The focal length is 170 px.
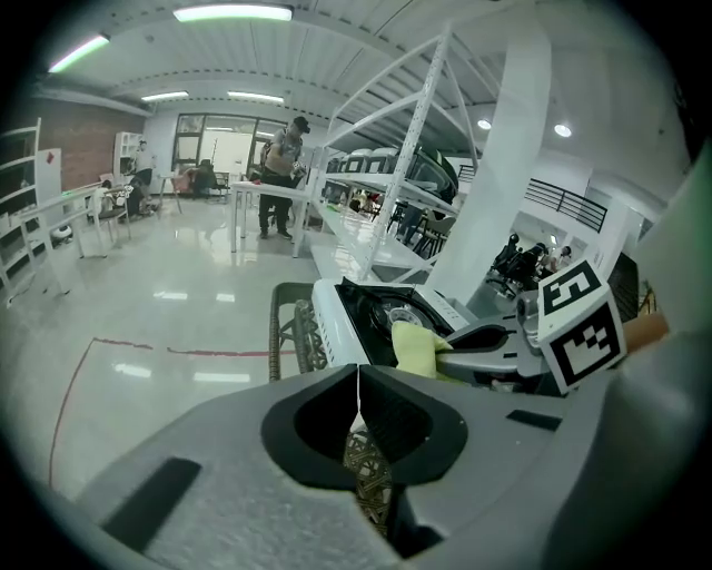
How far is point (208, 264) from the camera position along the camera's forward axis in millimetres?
1341

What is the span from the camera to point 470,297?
0.913 meters

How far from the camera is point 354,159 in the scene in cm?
119.9

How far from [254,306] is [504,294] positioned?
157.36 inches

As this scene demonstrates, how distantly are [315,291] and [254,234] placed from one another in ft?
8.020

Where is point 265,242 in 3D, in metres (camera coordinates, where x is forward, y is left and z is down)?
(2.079, 1.209, -0.541)

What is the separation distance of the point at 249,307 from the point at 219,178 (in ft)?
14.625

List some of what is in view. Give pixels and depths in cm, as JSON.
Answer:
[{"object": "person", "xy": [283, 173], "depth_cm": 189.2}, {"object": "cloth", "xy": [416, 352], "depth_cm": 17.5}, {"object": "stove", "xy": [389, 317], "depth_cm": 28.3}]

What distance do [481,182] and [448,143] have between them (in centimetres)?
40.1

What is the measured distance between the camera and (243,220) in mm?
1902

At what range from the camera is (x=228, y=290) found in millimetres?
1181

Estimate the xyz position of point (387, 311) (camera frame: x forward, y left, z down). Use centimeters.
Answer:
(29.6, -5.9, 5.2)

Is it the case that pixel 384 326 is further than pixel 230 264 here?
No

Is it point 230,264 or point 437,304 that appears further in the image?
point 230,264

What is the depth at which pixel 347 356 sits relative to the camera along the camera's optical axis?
7.88 inches

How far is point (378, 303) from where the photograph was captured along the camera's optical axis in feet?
0.994

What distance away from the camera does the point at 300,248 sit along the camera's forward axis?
2.180 meters

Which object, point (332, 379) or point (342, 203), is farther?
point (342, 203)
